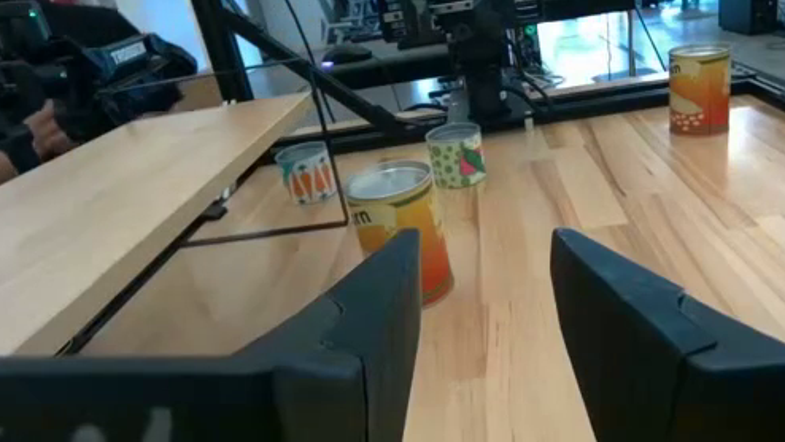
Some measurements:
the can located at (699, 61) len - 0.104 m
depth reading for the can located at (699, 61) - 0.590 m
